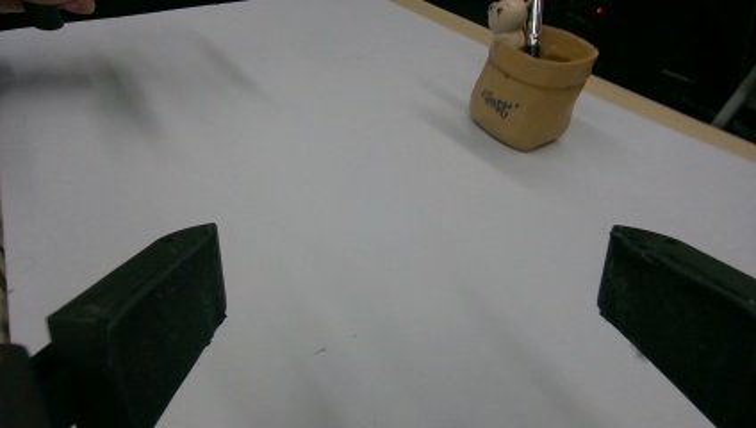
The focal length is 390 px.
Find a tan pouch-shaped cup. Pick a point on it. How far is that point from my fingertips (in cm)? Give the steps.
Where the fingertips would meet: at (408, 236), depth: about 11.2 cm
Tan pouch-shaped cup: at (528, 86), depth: about 28.7 cm
Forward = object depth - fingertip depth = 28.7 - 11.2 = 17.5 cm
Right of the fingertips: about 10.3 cm
Down from the fingertips: about -10.1 cm
Distance = sqrt(forward^2 + right^2 + down^2) = sqrt(17.5^2 + 10.3^2 + (-10.1)^2) = 22.7 cm
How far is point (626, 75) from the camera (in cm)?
182.1
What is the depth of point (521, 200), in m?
0.277
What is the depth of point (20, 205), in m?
0.246
